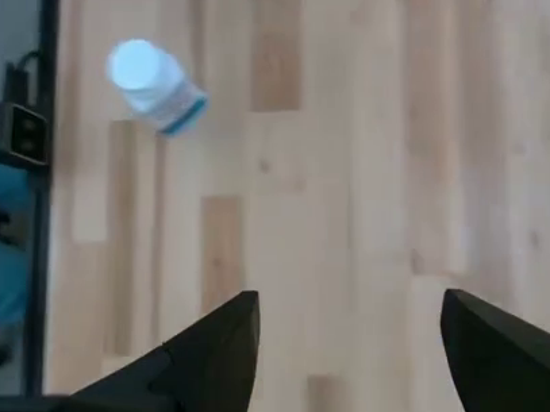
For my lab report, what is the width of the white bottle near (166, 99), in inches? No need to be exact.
That'd be about 2 in.
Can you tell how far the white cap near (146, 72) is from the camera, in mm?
I'd say 310 mm.
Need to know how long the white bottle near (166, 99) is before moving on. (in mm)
That's around 84 mm.
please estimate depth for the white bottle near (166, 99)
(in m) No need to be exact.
Depth: 0.33 m.
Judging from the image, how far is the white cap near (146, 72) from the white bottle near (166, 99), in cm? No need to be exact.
I'd say 3 cm.
